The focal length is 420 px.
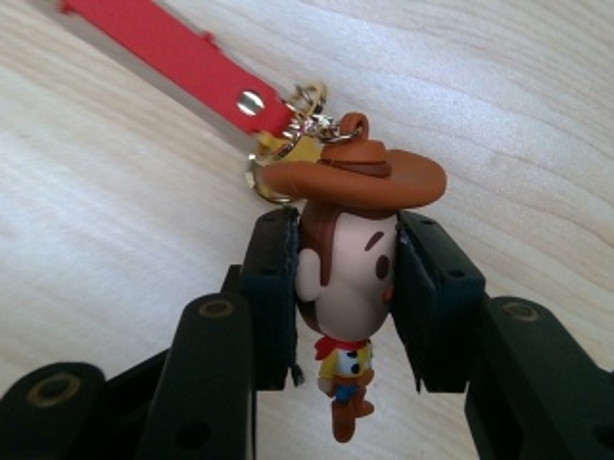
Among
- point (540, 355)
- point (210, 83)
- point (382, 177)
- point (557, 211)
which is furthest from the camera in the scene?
point (557, 211)

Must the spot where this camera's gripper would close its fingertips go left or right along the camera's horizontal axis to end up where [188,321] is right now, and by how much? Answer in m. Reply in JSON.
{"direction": "left", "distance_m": 0.029}

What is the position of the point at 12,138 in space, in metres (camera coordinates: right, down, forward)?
(-0.099, -0.031, 0.140)

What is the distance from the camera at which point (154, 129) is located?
143mm

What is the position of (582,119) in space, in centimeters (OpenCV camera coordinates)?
(10.4, -4.2, 15.5)

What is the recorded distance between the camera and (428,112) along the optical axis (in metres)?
0.150

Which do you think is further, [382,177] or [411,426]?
[411,426]

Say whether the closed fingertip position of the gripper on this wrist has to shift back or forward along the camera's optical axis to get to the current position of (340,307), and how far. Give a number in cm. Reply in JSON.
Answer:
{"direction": "back", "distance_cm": 1.8}

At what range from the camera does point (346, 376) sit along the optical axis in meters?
0.096

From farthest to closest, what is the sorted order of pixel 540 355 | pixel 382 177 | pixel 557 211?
1. pixel 557 211
2. pixel 382 177
3. pixel 540 355

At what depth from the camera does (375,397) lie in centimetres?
16.0

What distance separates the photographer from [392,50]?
0.481 ft

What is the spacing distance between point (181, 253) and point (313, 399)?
0.074 metres

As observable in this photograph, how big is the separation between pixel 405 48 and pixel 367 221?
0.086 meters

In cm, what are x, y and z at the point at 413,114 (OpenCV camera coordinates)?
(3.8, -4.2, 15.0)

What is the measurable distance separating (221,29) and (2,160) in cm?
8.6

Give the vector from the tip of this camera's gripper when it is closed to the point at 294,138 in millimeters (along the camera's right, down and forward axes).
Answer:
(-13, -34, 14)

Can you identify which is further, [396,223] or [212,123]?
[212,123]

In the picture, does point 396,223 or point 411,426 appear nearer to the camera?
point 396,223

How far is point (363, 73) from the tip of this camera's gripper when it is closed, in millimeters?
71

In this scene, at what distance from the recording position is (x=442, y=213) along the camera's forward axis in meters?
0.155

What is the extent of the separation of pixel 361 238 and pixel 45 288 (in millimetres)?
118

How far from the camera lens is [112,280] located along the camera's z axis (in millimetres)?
147

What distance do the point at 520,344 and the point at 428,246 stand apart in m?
0.028

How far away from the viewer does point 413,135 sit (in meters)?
0.151

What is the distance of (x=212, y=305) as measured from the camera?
7.4 cm

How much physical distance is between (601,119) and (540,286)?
6.7 centimetres
